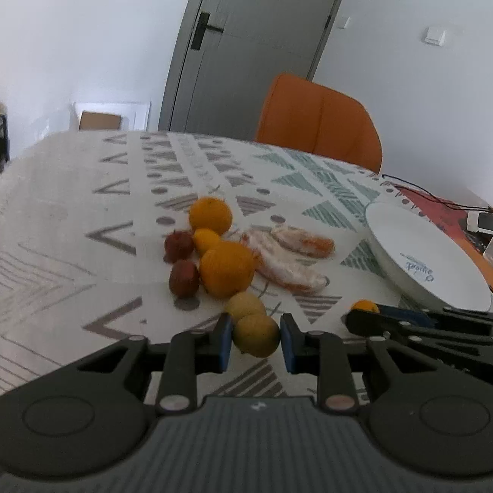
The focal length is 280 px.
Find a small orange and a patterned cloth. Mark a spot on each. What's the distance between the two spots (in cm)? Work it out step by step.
Small orange: at (211, 212), depth ≈ 24.1 cm
Patterned cloth: at (63, 271), depth ≈ 17.4 cm
Offset across the image ≈ 11.5 cm
Depth offset = 24.1 − 17.4 = 6.7 cm
Straight-line distance = √(offset across the image² + depth offset²) = √(11.5² + 6.7²) = 13.3 cm
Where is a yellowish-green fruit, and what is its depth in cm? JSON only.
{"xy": [255, 332], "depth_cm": 12.9}
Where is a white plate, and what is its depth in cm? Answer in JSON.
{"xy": [426, 264], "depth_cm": 34.3}
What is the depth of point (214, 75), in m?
1.398
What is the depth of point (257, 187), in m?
0.351
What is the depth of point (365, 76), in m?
1.192
